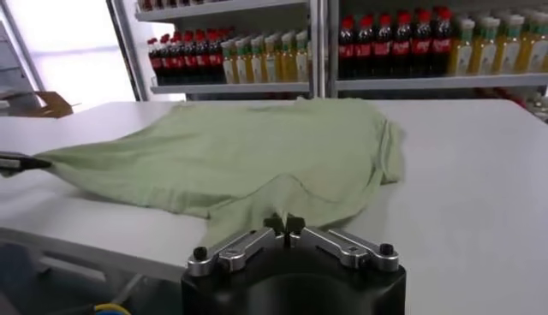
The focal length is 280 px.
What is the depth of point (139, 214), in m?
0.38
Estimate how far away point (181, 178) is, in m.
0.44
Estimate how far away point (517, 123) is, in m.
0.54
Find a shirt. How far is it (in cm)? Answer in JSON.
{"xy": [249, 149], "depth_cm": 52.6}
